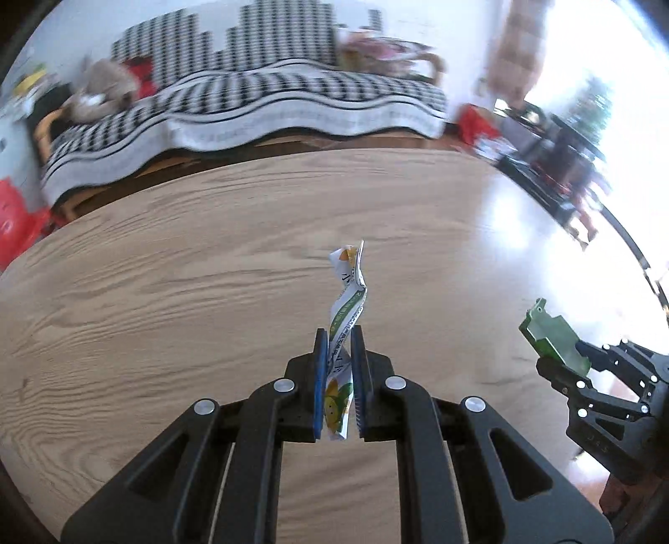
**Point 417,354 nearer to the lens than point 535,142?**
Yes.

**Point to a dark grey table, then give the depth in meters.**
This image doesn't seem to have a dark grey table in it.

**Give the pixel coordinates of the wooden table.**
167,272

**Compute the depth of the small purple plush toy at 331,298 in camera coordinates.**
This photo doesn't show any small purple plush toy.

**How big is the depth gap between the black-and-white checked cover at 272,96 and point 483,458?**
About 0.599 metres.

